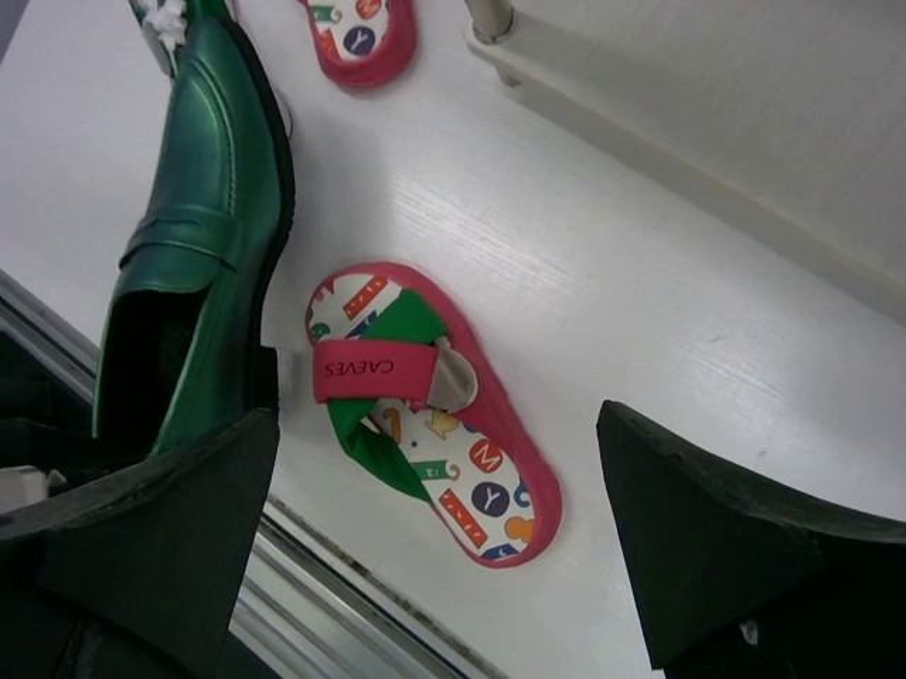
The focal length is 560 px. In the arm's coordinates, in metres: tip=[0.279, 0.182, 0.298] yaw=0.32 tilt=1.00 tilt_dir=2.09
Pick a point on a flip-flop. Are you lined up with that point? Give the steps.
Flip-flop: pixel (414, 395)
Spot straight below the gripper: (558, 405)
Offset right in the picture ≈ -0.079 m
Offset up in the picture ≈ 0.007 m
Picture right, in the arm's axes = (cos(yaw), sin(yaw)) = (cos(0.32), sin(0.32)) = (0.949, 0.315)
Picture up, in the arm's axes = (-sin(yaw), cos(yaw)) = (-0.315, 0.949)
Move = offset right × picture right + offset up × picture up = -0.079 × (0.949, 0.315) + 0.007 × (-0.315, 0.949) = (-0.077, -0.018) m
New position = tip + move = (0.279, 0.182) + (-0.077, -0.018) = (0.202, 0.164) m
Length of the move = √((-0.077)² + (-0.018)²) = 0.079 m
Lined up (within 0.02 m)? 0.079 ≥ 0.02, so no
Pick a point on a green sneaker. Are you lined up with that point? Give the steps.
Green sneaker: pixel (187, 388)
Spot straight below the gripper: (558, 405)
Offset right in the picture ≈ -0.191 m
Offset up in the picture ≈ 0.012 m
Picture right, in the arm's axes = (cos(yaw), sin(yaw)) = (cos(0.32), sin(0.32)) = (0.949, 0.315)
Picture up, in the arm's axes = (-sin(yaw), cos(yaw)) = (-0.315, 0.949)
Move = offset right × picture right + offset up × picture up = -0.191 × (0.949, 0.315) + 0.012 × (-0.315, 0.949) = (-0.185, -0.049) m
New position = tip + move = (0.279, 0.182) + (-0.185, -0.049) = (0.094, 0.133) m
Length of the move = √((-0.185)² + (-0.049)²) = 0.191 m
Lined up (within 0.02 m)? 0.191 ≥ 0.02, so no
